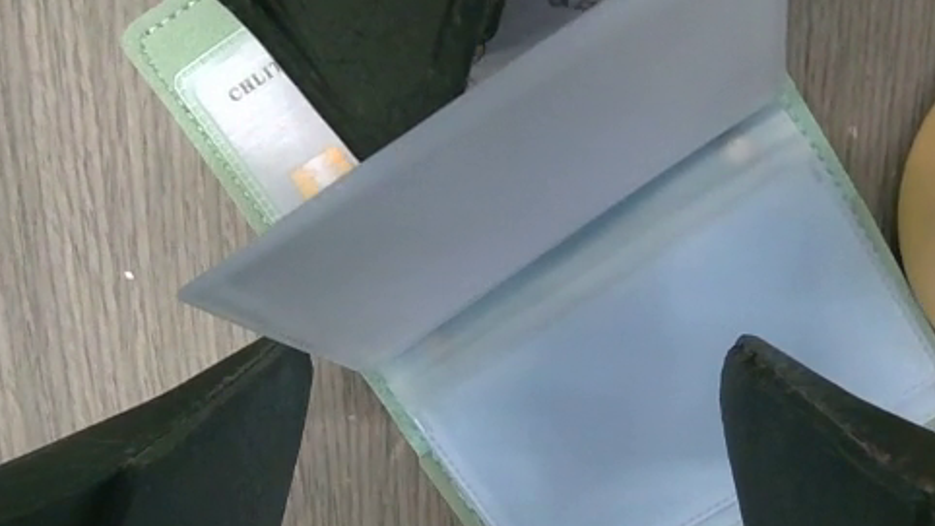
Q1. Check the distance from my fingertips to the sage-green card holder near [612, 220]. Tell me briefly.
A1. The sage-green card holder near [612, 220] is located 35 mm from the end effector's fingertips.

